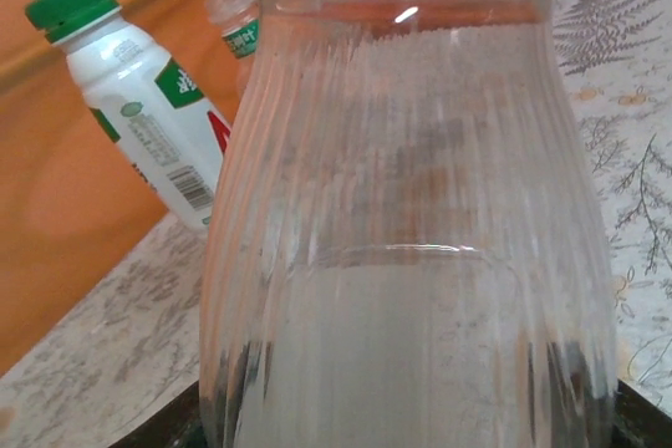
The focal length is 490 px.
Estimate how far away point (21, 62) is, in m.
0.452
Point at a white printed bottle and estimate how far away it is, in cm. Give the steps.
Location: (142, 98)
Edge pixels: (104, 128), (179, 64)
Size in pixels = √((179 - 104)² + (128 - 64)²) = 99 px
Physical size ≈ 5.3 cm
Depth = focal length × physical size / size in pixels = 490 × 5.3 / 99 = 26.2 cm
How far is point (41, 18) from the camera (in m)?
0.237
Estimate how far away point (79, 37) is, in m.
0.242
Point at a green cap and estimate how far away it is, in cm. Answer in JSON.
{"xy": [79, 3], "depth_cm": 23.9}
